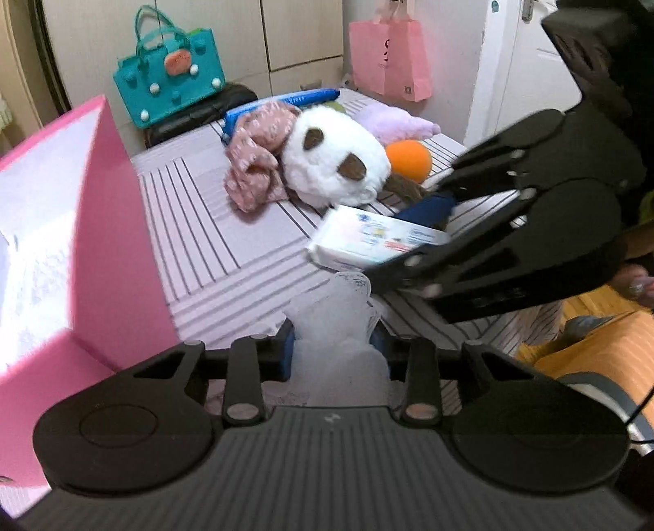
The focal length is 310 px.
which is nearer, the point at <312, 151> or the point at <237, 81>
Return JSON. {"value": "point at <312, 151>"}
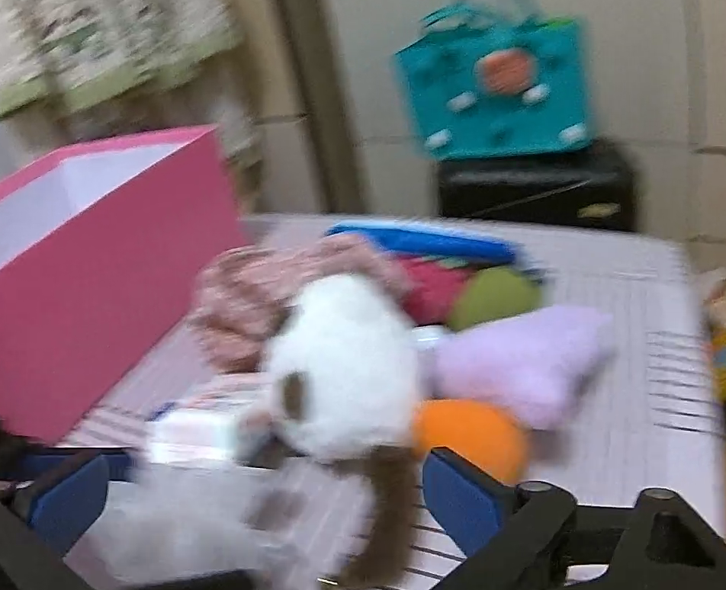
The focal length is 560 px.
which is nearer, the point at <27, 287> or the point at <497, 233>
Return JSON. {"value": "point at <27, 287>"}
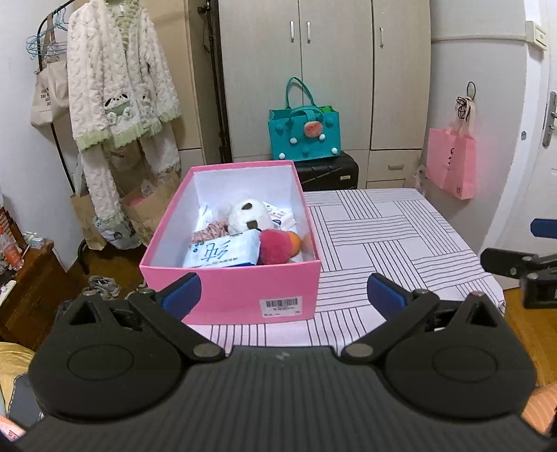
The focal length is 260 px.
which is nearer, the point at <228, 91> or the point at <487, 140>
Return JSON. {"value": "point at <487, 140>"}
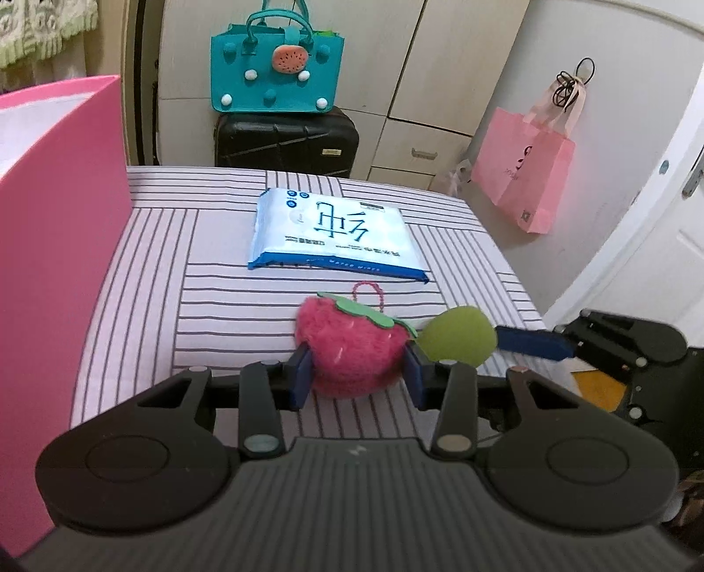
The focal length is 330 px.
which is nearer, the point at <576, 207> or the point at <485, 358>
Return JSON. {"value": "point at <485, 358>"}
